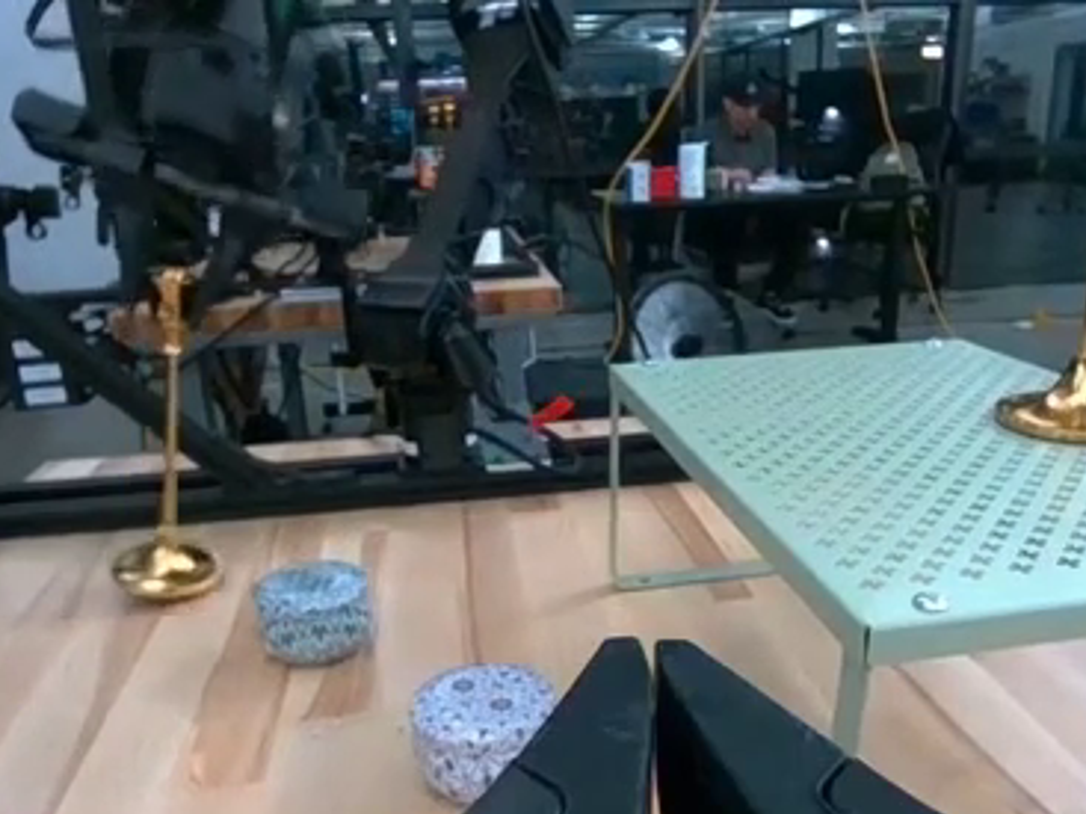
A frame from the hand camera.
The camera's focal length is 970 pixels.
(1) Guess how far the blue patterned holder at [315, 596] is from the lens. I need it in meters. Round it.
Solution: 0.51
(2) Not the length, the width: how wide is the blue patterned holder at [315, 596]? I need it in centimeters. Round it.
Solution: 6
